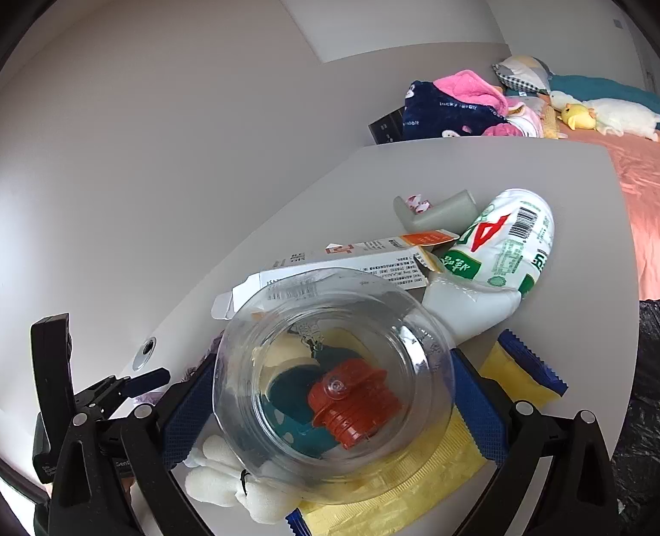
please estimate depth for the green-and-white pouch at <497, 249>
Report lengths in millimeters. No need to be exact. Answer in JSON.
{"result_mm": 134}
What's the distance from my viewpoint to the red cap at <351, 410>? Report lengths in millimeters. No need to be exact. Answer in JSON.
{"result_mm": 99}
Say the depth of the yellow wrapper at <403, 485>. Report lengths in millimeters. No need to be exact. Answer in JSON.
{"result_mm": 78}
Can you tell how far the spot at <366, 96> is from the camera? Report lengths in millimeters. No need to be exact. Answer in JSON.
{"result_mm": 528}
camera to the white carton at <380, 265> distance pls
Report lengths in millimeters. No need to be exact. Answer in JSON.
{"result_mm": 141}
